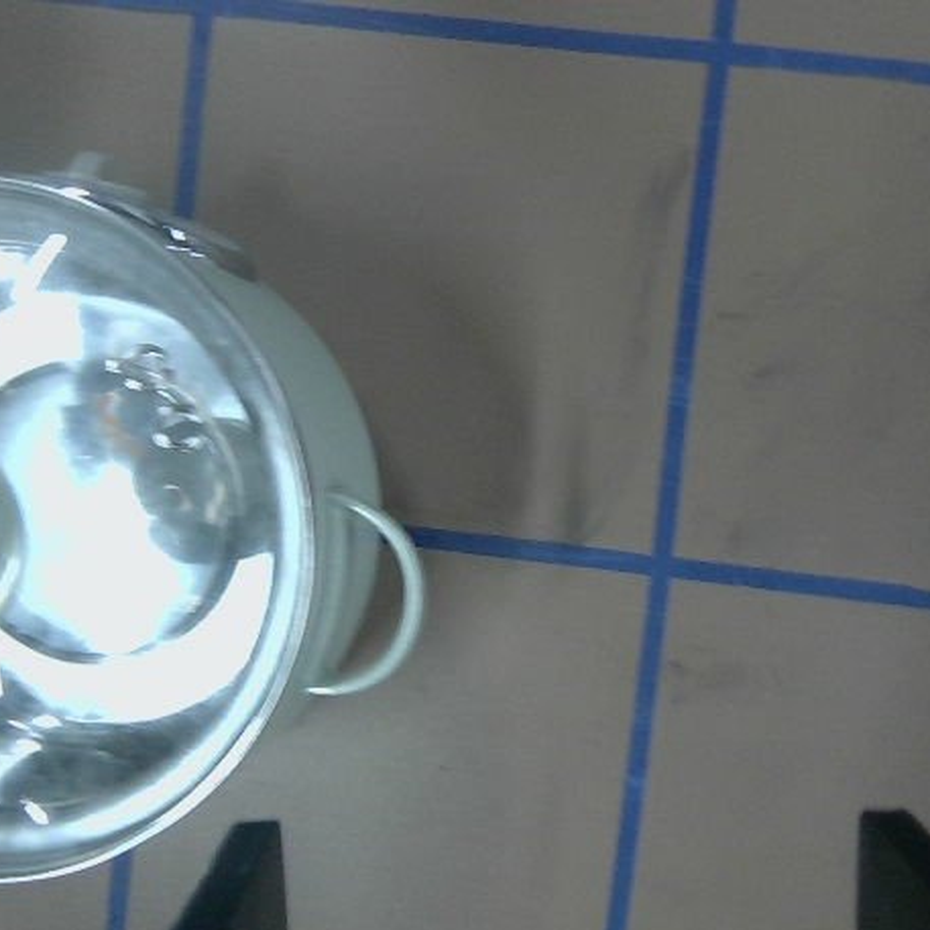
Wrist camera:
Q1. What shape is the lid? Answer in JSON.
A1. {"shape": "round"}

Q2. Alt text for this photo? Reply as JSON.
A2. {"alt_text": "A pot with a shiny lid on a brownish surface marked with a grid of blue lines, seen from above"}

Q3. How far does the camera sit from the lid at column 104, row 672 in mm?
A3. 384 mm

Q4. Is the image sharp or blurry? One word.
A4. Blurry

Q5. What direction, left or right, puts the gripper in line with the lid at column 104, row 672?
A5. left

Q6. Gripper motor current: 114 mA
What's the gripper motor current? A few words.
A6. 114 mA

